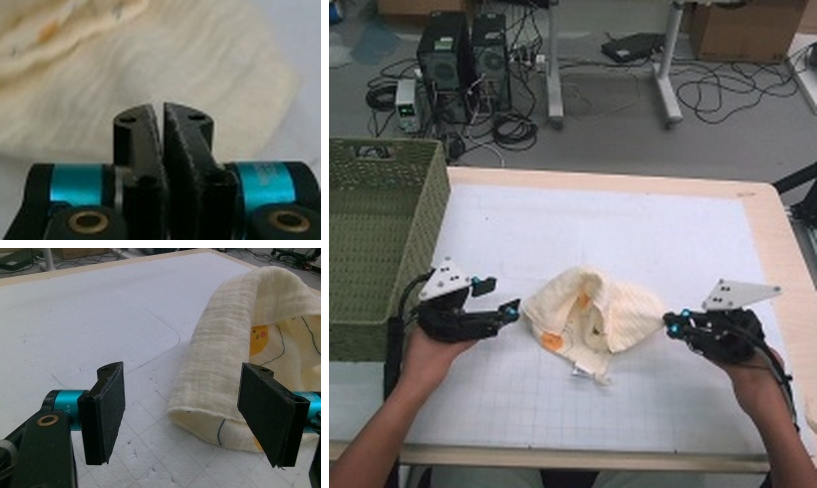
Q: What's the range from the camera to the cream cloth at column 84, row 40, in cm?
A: 20.6
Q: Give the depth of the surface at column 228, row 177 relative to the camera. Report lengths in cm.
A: 7.9
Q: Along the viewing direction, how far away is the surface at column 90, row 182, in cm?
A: 8.2
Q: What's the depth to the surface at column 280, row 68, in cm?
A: 21.0
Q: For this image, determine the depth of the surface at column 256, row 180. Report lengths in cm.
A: 8.3
